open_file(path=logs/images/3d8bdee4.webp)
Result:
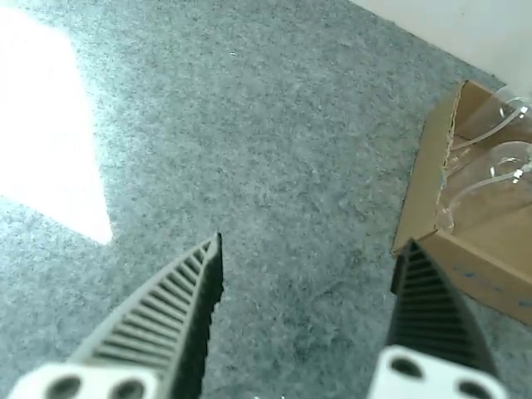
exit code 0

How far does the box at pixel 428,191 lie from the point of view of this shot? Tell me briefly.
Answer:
About 26.4 cm.
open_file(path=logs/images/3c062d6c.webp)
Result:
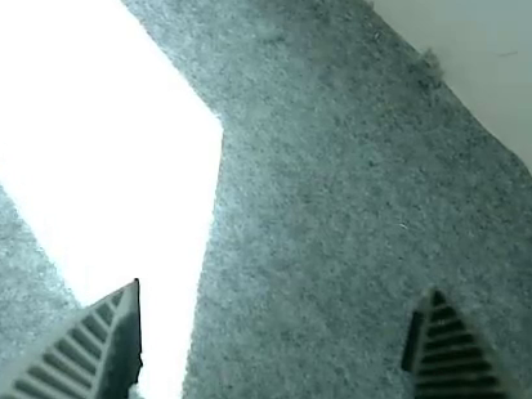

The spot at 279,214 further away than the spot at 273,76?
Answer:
No
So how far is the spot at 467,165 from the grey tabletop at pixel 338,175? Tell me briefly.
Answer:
I'd say 12.6 cm.
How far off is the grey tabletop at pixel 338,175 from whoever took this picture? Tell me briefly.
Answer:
About 39.7 cm from the camera.
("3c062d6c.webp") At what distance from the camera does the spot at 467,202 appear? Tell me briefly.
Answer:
It's roughly 44.0 cm from the lens.
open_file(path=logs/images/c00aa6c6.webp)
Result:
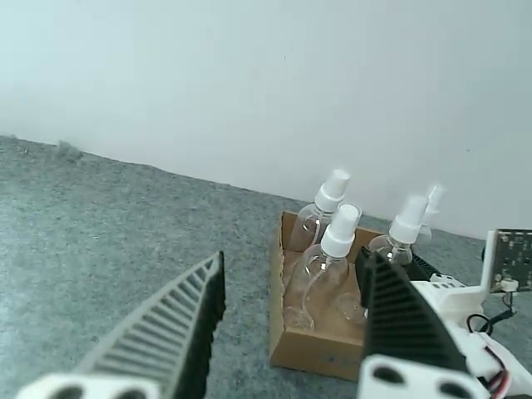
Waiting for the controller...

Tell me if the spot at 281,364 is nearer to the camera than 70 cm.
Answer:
Yes
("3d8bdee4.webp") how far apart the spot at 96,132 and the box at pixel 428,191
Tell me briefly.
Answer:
Around 23.1 cm.
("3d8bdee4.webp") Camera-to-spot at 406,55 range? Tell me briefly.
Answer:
Somewhere near 34.7 cm.
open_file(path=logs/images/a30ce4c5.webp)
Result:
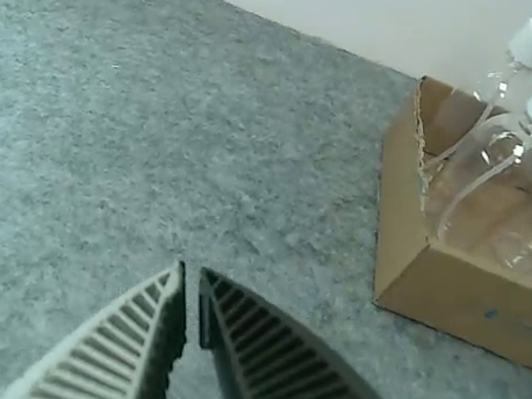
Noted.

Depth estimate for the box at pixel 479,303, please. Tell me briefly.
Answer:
It's about 24.3 cm away.
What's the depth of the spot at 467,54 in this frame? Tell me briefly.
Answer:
Roughly 44.6 cm from the viewpoint.
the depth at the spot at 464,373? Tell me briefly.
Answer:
25.3 cm or so.
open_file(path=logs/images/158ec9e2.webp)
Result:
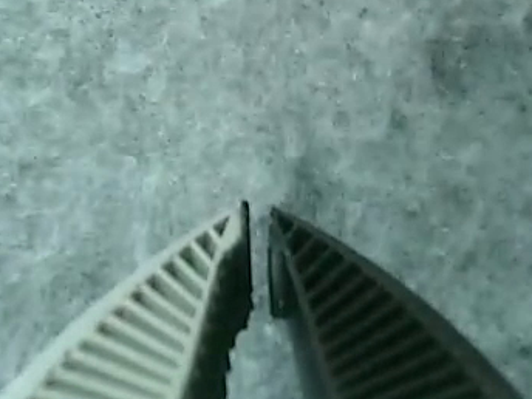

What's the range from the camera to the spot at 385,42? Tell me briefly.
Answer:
It's 16.1 cm away.
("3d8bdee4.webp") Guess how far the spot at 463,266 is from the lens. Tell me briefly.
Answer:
24.6 cm.
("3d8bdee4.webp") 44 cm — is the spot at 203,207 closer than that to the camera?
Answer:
Yes
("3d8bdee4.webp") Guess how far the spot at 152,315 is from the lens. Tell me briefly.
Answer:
9.3 cm, roughly.
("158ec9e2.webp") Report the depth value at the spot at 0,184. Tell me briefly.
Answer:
Looks like 16.1 cm.
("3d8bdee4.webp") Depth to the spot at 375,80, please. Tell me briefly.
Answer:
32.5 cm from the camera.
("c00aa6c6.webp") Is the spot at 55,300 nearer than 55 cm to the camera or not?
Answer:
Yes
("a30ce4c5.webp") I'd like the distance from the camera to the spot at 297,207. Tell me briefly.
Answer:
The camera is 30.1 cm from the spot at 297,207.
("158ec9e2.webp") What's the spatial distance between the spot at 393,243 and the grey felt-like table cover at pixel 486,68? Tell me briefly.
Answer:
The distance is about 4.7 cm.
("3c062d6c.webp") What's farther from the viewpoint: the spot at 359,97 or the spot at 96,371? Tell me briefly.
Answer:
Looks like the spot at 359,97.
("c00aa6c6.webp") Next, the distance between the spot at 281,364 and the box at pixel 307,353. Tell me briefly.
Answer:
approx 2.9 cm
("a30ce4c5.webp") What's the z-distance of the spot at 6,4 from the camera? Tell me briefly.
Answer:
I'd say 34.6 cm.
